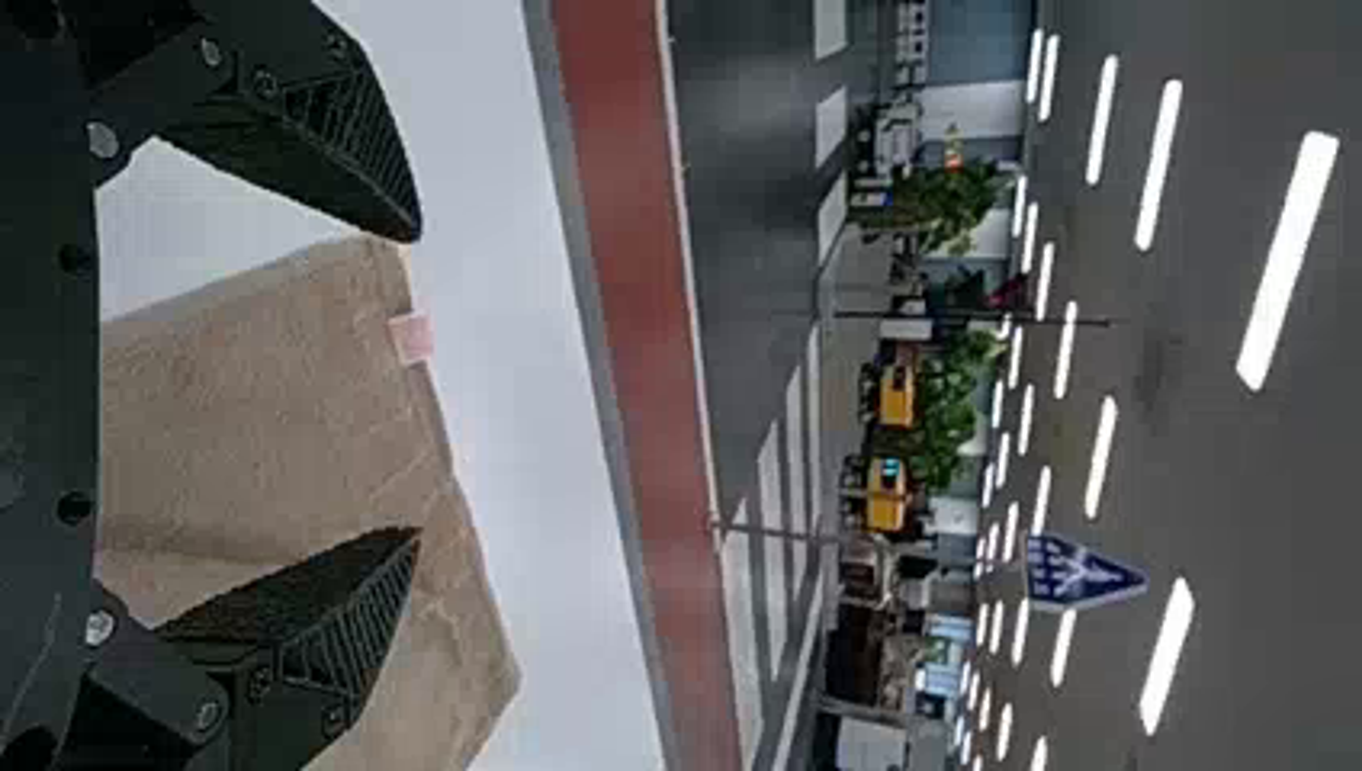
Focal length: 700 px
Taking its longest dimension, the blue sign measures about 0.47 m.
